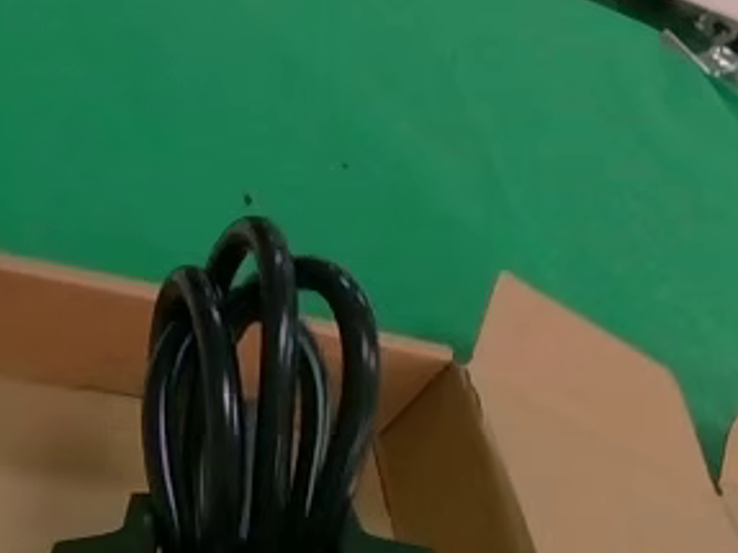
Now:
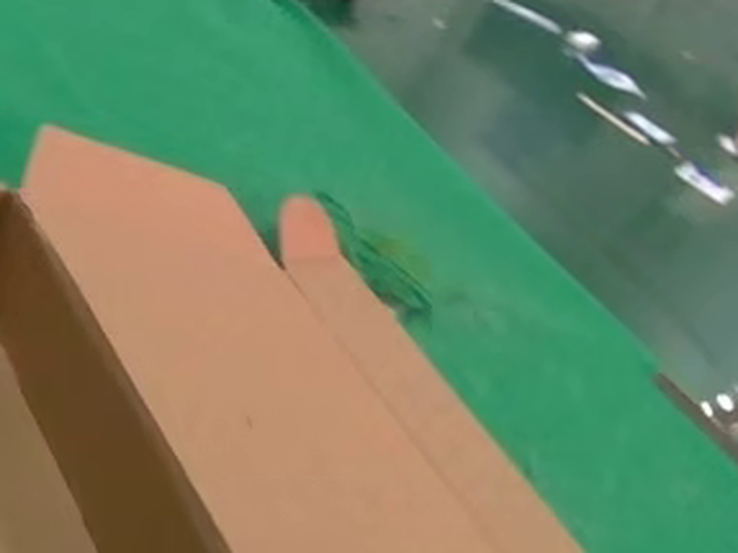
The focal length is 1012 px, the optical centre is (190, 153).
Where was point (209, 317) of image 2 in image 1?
out of view
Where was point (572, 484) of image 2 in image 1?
out of view
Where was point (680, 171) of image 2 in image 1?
out of view
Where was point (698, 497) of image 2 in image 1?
out of view
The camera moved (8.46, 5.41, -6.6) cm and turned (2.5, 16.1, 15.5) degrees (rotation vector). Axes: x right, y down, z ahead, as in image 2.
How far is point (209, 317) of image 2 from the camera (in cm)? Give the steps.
In image 1: out of view, so can't triangulate
Depth ≈ 42.6 cm
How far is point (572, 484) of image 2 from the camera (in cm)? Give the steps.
In image 1: out of view, so can't triangulate
Depth ≈ 48.4 cm
